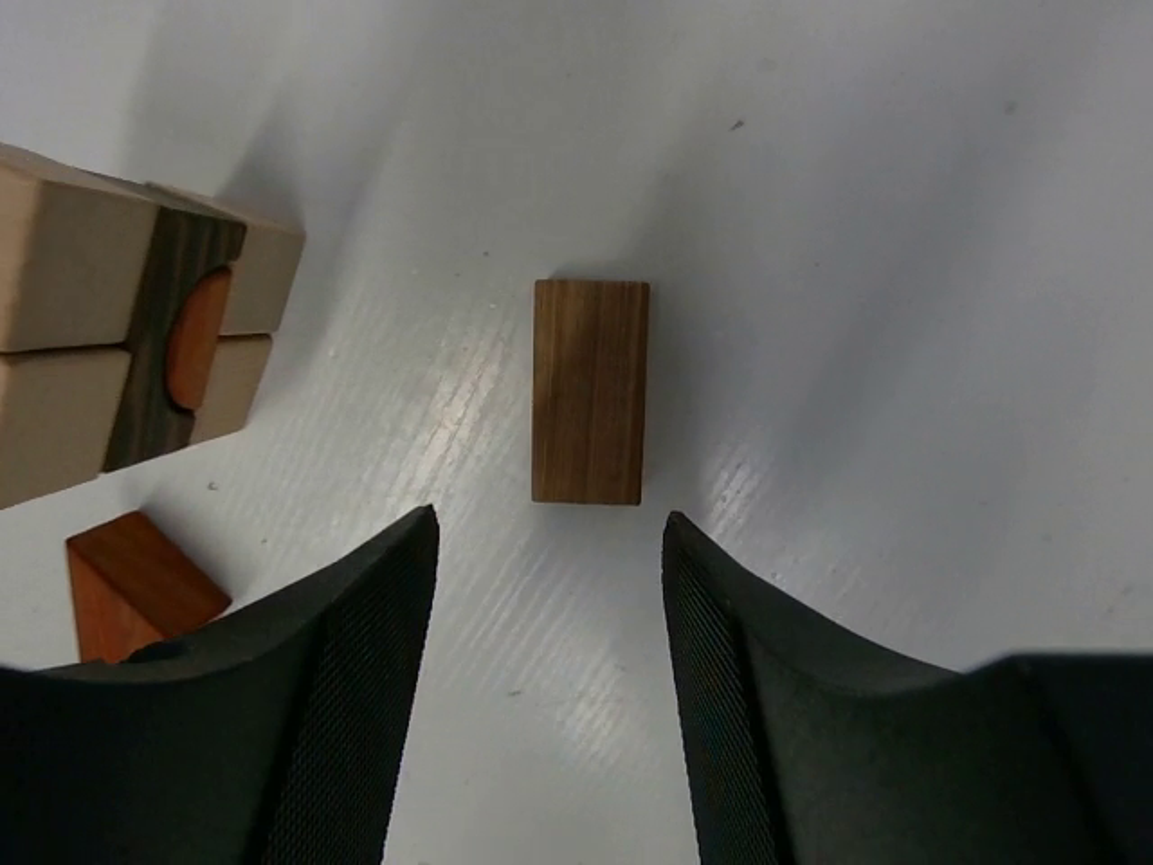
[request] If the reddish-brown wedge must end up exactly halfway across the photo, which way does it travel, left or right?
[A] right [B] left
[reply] [A] right
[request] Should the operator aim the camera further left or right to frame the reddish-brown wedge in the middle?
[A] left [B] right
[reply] [A] left
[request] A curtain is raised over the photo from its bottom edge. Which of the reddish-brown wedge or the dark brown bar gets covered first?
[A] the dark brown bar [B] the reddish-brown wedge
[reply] [B] the reddish-brown wedge
